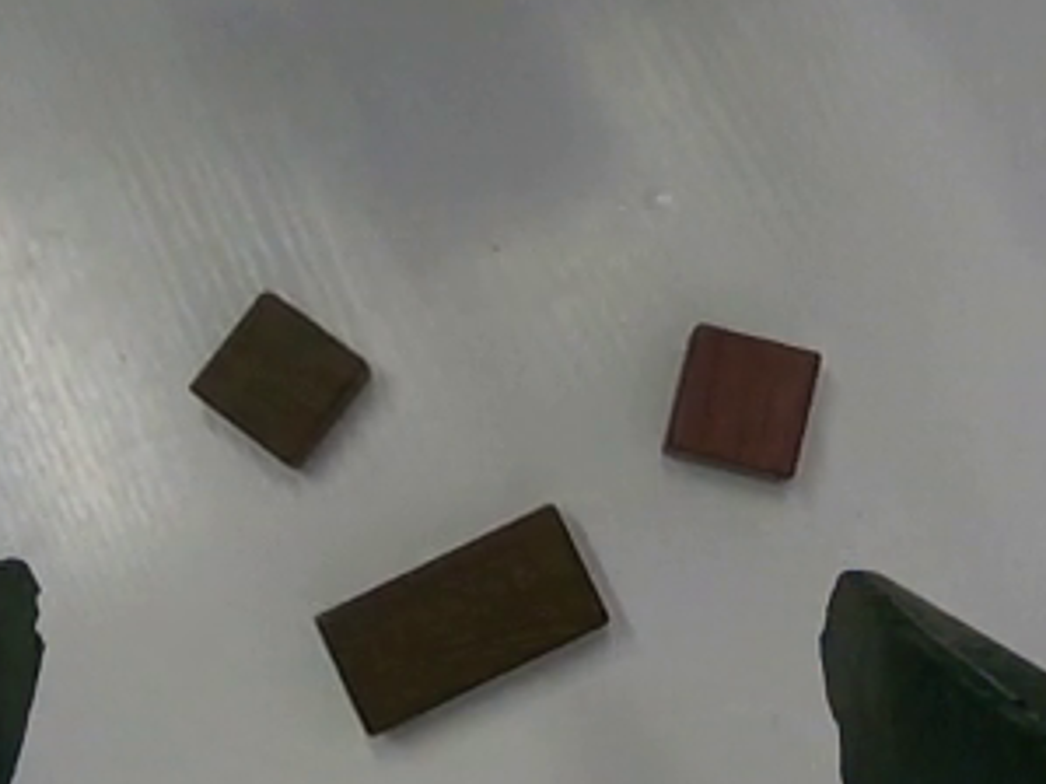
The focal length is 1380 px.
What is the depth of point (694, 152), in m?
0.328
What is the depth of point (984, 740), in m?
0.102
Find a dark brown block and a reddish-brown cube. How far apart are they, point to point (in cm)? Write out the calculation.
Dark brown block: at (505, 600), depth ≈ 30.5 cm
Reddish-brown cube: at (746, 390), depth ≈ 30.8 cm
Difference in the image plane ≈ 7.1 cm
Depth difference = 30.8 − 30.5 = 0.3 cm
Straight-line distance = √(difference in the image plane² + depth difference²) = √(7.1² + 0.3²) = 7.1 cm
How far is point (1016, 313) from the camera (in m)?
0.321
